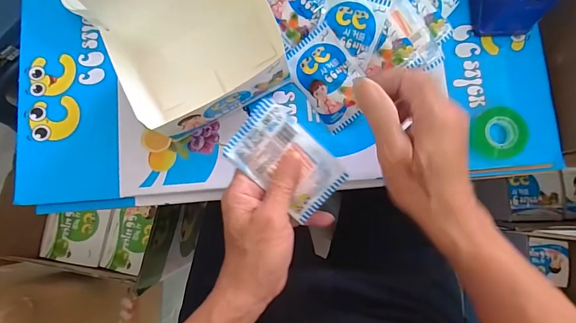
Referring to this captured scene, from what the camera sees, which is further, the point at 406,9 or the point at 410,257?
the point at 410,257

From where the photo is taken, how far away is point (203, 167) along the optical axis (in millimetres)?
387

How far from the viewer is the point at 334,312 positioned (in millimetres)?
417

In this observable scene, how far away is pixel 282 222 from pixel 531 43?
35.5 cm

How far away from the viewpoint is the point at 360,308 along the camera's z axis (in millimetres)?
422

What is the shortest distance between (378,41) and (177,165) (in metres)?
0.251

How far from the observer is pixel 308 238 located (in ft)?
1.763

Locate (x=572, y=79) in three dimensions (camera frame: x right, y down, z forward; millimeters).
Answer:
(309, -89, 385)

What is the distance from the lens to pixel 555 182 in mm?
619

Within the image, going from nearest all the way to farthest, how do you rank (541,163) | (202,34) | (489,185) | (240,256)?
(240,256) → (202,34) → (541,163) → (489,185)

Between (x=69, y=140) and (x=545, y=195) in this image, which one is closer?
(x=69, y=140)

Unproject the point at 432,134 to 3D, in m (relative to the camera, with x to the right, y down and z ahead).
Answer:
(0.107, -0.020, 0.265)

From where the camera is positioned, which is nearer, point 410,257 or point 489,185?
point 410,257

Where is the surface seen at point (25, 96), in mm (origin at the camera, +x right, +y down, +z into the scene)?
(-292, -73, 395)

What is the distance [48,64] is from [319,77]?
0.306 meters

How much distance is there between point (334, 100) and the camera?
1.250ft

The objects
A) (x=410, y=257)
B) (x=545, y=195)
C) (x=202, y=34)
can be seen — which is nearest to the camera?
(x=202, y=34)

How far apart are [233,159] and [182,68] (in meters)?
0.131

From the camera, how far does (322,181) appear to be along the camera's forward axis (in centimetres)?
33.2

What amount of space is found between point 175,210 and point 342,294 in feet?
1.057

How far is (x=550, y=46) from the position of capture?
40.9cm

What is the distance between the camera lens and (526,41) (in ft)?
1.325

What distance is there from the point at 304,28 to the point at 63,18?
10.52 inches
